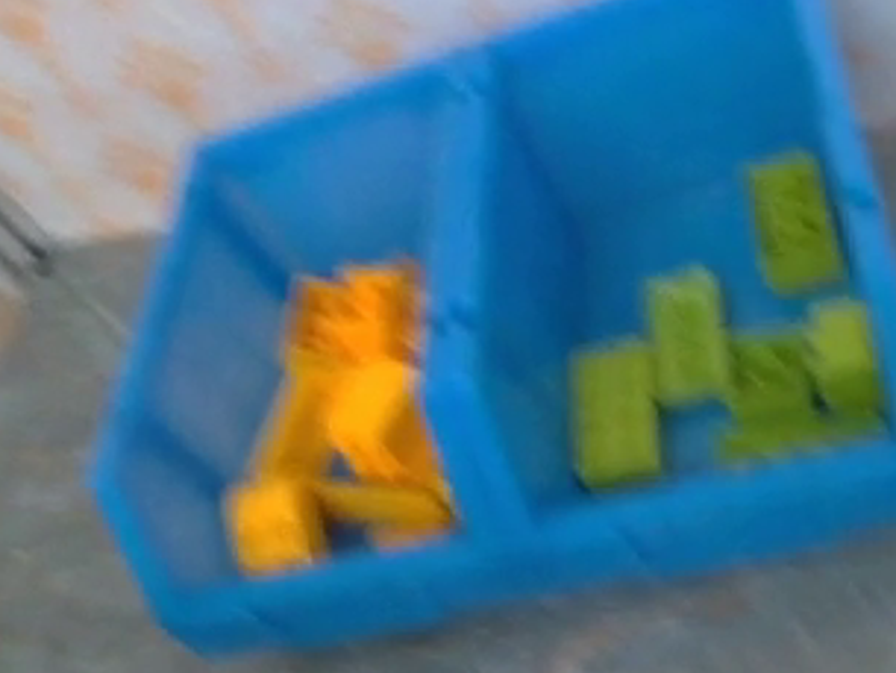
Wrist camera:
In the wrist camera's frame, what's the left/right, up/down and forward/back translation from the green lego at 797,239 to the blue bin at 556,166?
1: 0.102 m right, 0.043 m up, 0.060 m forward
2: 0.102 m right, 0.043 m down, 0.060 m forward
3: 0.102 m left, 0.043 m up, 0.060 m forward
4: 0.102 m left, 0.043 m down, 0.060 m forward
3
Hey, can you tell me if the blue bin at 556,166 is narrower than 0.22 m?
1: Yes
2: No
2
